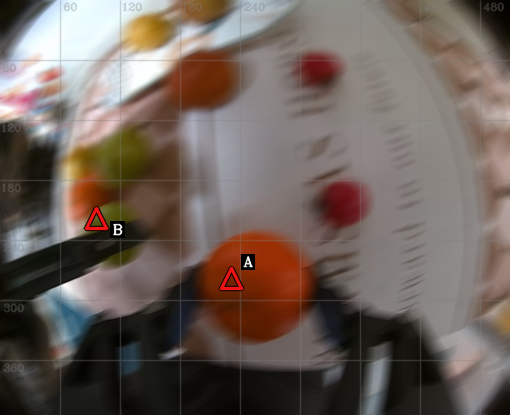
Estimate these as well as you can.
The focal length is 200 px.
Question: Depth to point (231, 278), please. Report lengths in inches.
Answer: 3.5

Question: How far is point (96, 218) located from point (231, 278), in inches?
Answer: 4.6

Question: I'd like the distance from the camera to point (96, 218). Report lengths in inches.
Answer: 4.6

